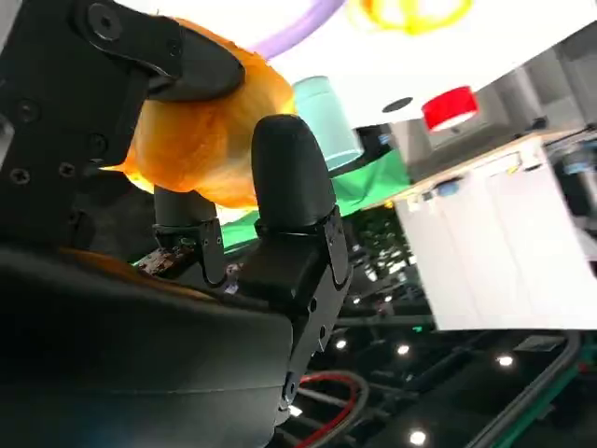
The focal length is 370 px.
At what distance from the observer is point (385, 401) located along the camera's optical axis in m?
2.817

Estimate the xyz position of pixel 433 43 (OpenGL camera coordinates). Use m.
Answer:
(0.160, 0.218, -0.430)

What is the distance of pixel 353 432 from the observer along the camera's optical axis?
2.721 metres

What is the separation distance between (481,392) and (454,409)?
228 millimetres

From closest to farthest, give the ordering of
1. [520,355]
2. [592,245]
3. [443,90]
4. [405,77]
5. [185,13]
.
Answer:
[185,13]
[405,77]
[443,90]
[592,245]
[520,355]

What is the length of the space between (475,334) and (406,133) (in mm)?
1929

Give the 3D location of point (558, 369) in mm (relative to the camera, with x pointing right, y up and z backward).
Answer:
(1624, -890, -2263)

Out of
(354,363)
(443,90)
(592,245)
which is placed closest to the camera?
(443,90)

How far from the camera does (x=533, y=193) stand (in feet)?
6.725

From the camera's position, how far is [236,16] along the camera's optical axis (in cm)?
24.7

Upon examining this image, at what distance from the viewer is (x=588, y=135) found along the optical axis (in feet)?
6.980

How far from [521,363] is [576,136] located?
61.84 inches

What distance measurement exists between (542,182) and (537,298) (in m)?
0.733

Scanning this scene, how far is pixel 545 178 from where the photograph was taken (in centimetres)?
198.3

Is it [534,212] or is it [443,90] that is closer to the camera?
[443,90]

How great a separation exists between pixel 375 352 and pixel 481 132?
2.309 m

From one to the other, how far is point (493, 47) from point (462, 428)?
8.282 feet

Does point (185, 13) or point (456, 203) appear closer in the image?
point (185, 13)

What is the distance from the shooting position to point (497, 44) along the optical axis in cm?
51.1

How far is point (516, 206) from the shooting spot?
6.999ft

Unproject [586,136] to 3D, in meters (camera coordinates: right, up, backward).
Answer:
(1.692, 0.533, -2.129)

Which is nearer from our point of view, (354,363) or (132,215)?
(132,215)

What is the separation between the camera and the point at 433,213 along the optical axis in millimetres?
2538
